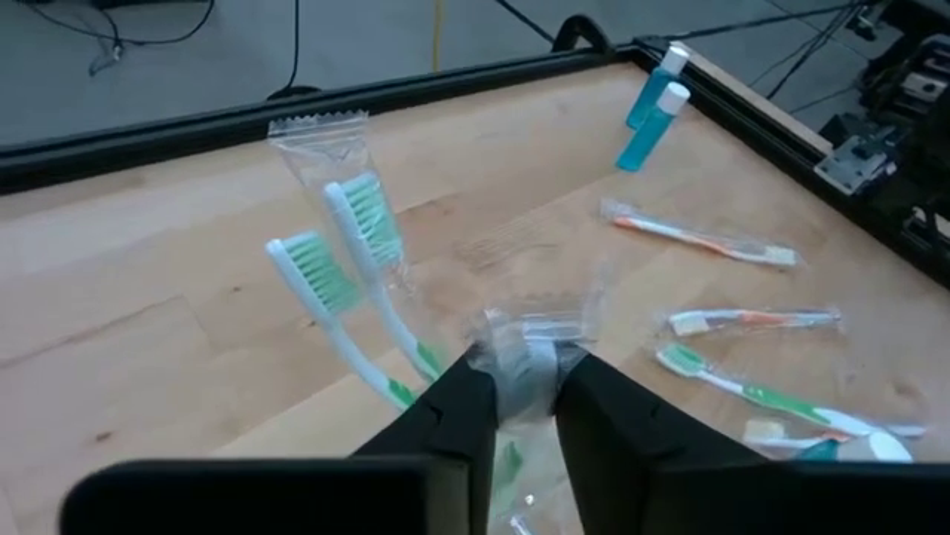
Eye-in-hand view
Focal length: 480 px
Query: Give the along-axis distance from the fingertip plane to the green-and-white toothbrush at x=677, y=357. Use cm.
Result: 21.4 cm
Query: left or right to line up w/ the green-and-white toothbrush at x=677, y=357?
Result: right
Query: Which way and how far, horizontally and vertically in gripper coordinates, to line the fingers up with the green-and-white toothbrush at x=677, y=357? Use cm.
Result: 13.5 cm right, 12.4 cm down
